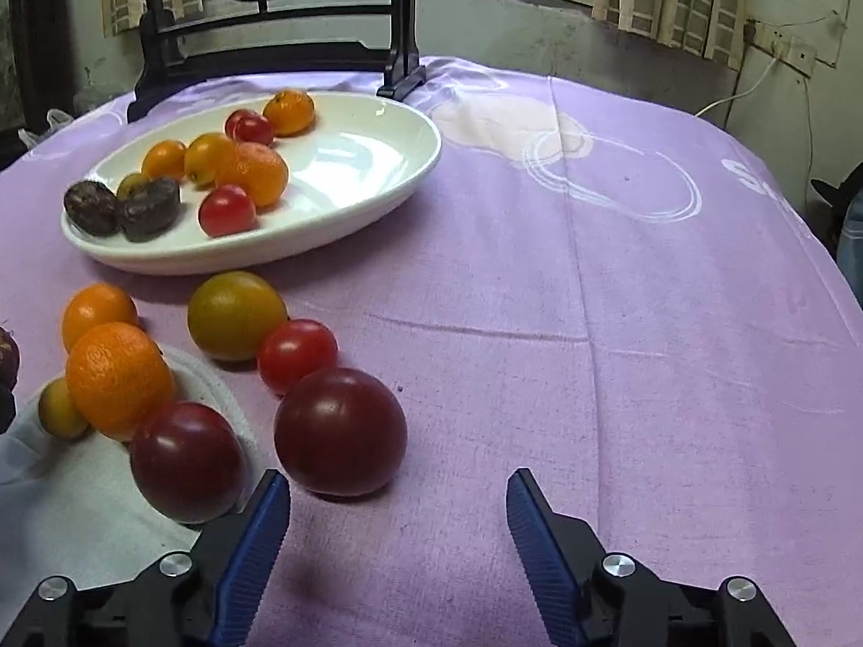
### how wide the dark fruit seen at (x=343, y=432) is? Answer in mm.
39 millimetres

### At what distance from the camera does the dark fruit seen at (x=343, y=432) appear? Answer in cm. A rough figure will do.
12 centimetres

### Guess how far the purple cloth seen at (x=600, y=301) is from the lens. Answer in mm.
206 millimetres

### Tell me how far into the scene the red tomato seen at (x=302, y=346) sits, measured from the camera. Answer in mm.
156 millimetres

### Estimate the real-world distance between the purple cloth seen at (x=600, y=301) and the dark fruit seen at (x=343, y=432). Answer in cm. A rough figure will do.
15 centimetres

